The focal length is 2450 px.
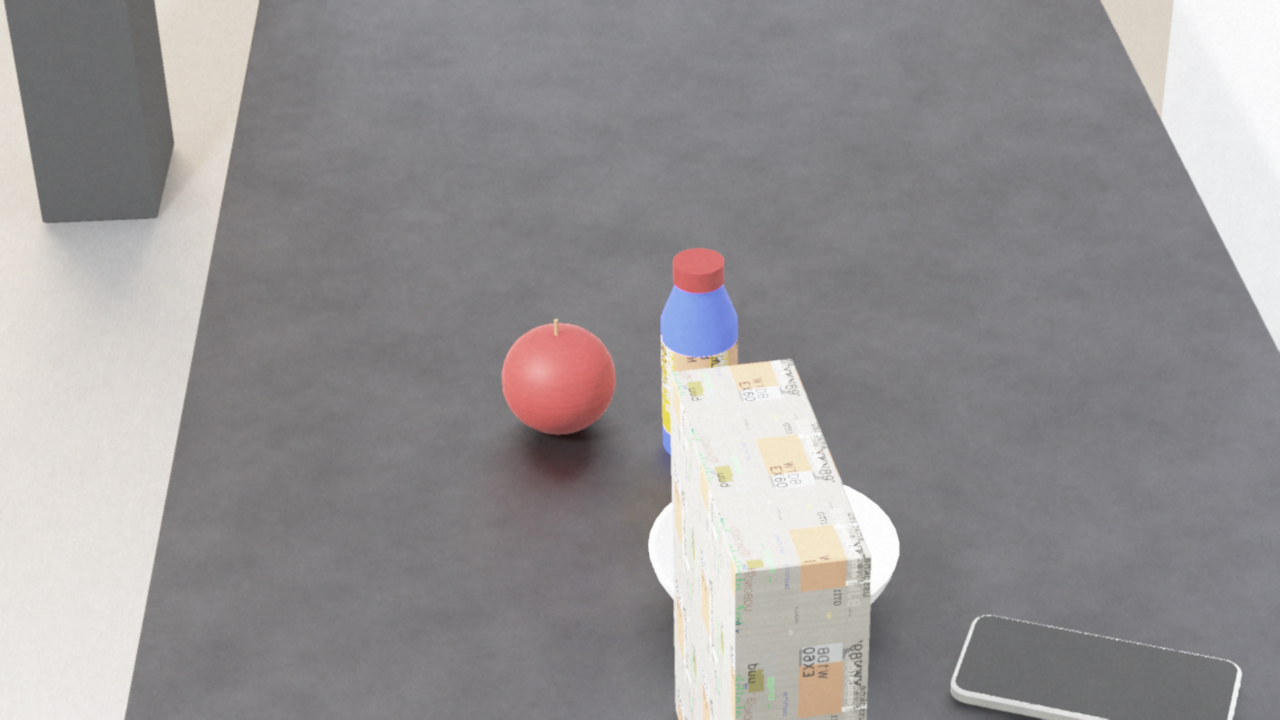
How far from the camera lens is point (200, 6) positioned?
3.590 metres

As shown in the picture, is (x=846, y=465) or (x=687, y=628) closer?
(x=687, y=628)

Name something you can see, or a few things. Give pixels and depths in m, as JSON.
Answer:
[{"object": "phone", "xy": [1088, 676], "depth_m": 1.297}]

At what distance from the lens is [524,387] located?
1479mm

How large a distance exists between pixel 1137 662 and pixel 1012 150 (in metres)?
0.599

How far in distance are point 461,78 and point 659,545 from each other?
67.3 cm

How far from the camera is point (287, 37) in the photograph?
2006mm

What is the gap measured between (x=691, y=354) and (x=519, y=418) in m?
0.126

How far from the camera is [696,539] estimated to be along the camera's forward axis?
1.150 metres

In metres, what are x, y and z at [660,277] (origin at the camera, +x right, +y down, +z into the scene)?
(0.014, -0.056, 1.670)

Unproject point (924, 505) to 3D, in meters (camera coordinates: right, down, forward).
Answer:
(0.167, 0.086, 1.443)

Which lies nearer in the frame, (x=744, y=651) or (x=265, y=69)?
(x=744, y=651)

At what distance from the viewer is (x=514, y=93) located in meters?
1.911

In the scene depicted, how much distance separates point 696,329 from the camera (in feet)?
4.708

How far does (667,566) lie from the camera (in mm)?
1364

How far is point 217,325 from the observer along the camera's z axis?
5.347 feet

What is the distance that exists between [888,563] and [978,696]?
98mm

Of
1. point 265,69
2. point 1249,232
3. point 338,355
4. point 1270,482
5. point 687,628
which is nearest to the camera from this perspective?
point 687,628
